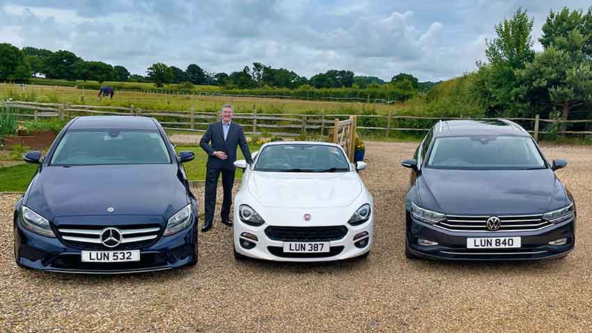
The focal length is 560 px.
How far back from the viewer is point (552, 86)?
24.8 meters

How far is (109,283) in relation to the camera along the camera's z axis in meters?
5.51

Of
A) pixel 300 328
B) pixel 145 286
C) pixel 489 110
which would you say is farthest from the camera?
pixel 489 110

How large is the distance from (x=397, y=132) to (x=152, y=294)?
2371cm

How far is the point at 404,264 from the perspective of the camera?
20.8 ft

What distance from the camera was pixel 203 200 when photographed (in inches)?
384

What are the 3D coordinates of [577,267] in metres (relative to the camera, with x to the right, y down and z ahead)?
(3.10, 1.11, 6.18)

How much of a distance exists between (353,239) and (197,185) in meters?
5.75

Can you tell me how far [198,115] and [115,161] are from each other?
21294mm

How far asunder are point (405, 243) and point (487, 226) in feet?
3.47

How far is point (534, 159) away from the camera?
7234 millimetres

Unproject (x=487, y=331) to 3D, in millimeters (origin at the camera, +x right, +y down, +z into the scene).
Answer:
(1517, 1308, 4434)

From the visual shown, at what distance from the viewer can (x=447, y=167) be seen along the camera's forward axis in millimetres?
7172

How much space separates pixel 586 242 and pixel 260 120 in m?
23.5

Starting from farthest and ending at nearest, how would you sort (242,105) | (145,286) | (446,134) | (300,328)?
(242,105) → (446,134) → (145,286) → (300,328)

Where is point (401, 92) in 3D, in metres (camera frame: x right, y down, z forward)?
(10.24, -7.20, 54.41)

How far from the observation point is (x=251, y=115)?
2766 centimetres

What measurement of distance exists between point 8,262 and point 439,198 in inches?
188

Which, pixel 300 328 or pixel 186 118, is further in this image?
pixel 186 118

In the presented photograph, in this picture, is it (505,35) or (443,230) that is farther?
(505,35)

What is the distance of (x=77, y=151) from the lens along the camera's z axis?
671 cm

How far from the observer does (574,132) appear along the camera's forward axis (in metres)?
24.5

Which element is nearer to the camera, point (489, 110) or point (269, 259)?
point (269, 259)
